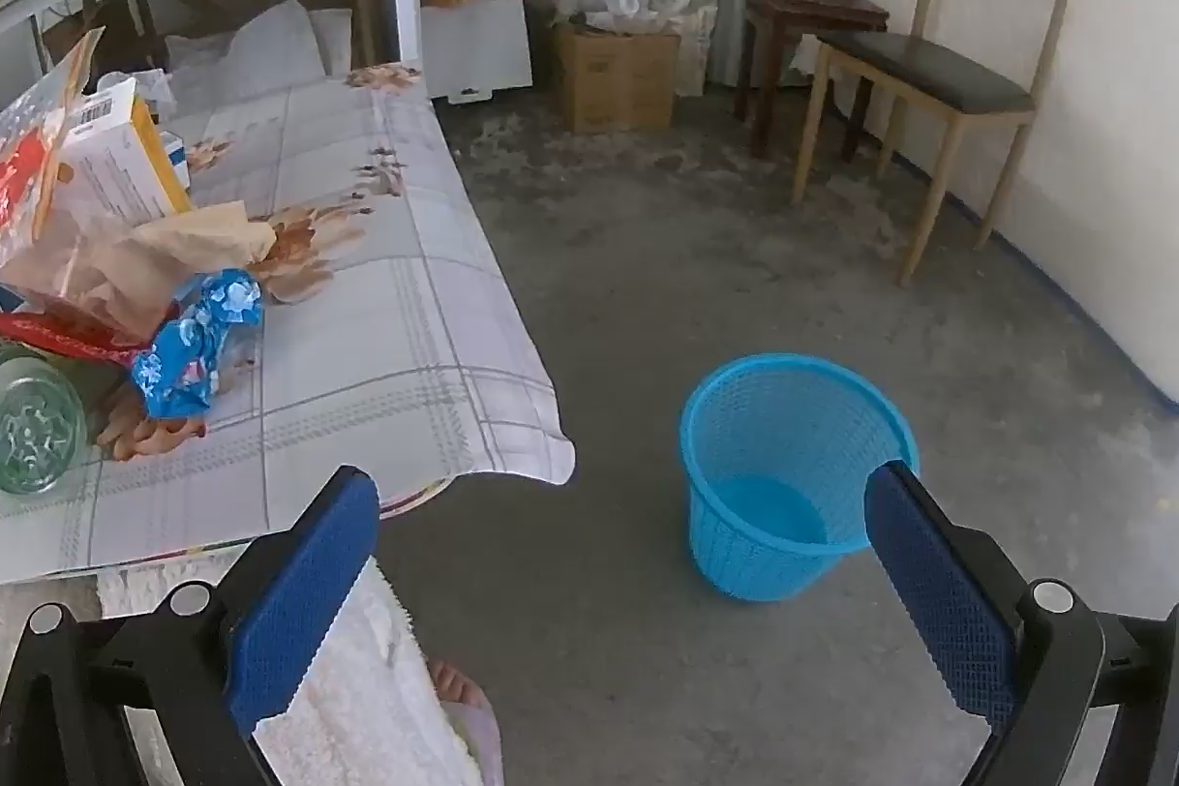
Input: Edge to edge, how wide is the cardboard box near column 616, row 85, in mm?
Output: 303
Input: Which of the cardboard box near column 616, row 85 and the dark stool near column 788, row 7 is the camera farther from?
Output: cardboard box
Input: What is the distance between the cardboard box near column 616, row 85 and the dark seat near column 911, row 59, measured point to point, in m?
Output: 0.765
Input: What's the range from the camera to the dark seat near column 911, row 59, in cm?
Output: 102.1
